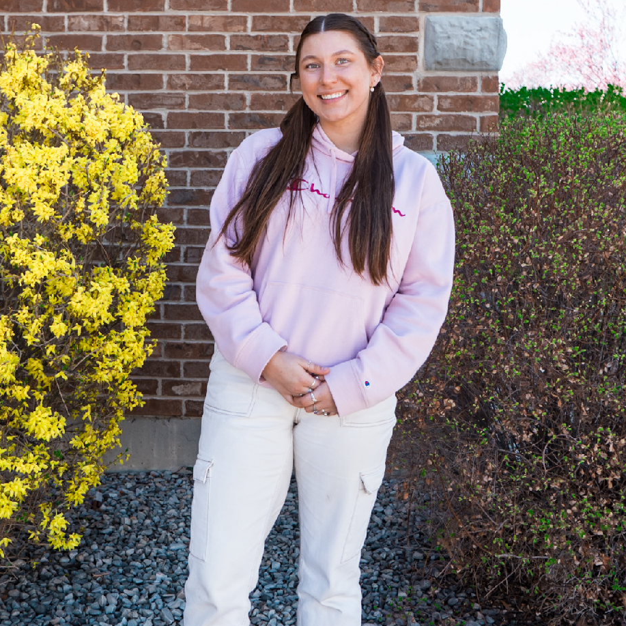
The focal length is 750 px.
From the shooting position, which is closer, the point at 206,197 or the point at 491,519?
the point at 491,519

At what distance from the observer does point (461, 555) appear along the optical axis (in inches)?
110

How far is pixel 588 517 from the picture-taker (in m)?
2.54

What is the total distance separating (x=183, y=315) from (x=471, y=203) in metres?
1.82

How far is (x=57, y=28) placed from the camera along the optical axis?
157 inches

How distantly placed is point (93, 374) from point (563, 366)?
69.8 inches

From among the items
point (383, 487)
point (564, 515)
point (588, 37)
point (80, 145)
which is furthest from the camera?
point (588, 37)

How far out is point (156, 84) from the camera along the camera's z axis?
13.0ft

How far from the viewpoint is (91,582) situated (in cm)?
306

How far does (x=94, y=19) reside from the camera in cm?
397

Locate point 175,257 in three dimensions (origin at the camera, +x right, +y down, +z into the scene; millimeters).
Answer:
(-745, -298, 4039)

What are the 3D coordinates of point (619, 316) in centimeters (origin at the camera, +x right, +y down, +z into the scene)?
(103, 1, 251)

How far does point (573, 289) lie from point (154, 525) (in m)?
2.24

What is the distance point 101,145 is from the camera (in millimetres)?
3013

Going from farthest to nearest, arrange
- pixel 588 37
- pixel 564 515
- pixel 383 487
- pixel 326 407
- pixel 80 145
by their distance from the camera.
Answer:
pixel 588 37
pixel 383 487
pixel 80 145
pixel 564 515
pixel 326 407

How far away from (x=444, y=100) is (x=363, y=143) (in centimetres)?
207

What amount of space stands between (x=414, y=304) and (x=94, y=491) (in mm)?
2583

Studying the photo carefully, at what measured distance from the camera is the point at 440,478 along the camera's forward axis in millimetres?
2766

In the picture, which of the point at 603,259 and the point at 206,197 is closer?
the point at 603,259

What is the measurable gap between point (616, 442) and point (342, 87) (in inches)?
56.3

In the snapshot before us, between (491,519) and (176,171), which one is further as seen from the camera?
(176,171)

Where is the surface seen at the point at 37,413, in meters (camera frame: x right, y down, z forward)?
(-1.00, 0.37, 2.71)

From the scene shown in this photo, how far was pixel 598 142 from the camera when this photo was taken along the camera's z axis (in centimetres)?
295
